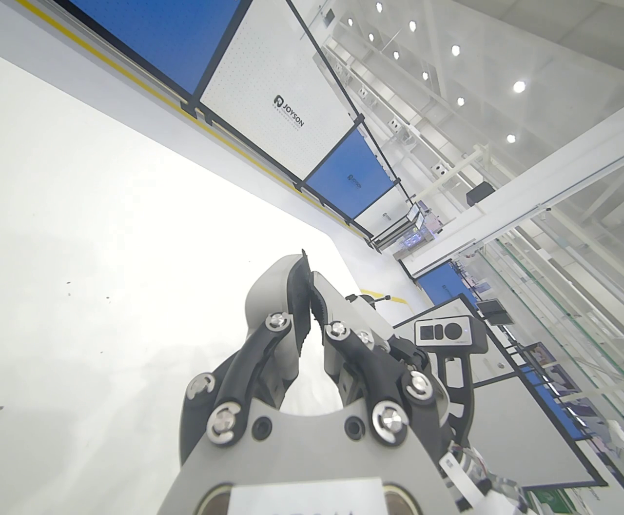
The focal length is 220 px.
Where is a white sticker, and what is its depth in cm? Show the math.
Location: (345, 496)
Endpoints: (230, 496), (383, 496)
Size in pixels = 383 − 230 = 153 px
Physical size ≈ 3.4 cm
Depth = focal length × physical size ÷ size in pixels = 220 × 3.4 ÷ 153 = 4.9 cm
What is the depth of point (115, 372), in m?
0.174
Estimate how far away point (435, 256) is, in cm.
391.4
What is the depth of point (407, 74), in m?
4.545
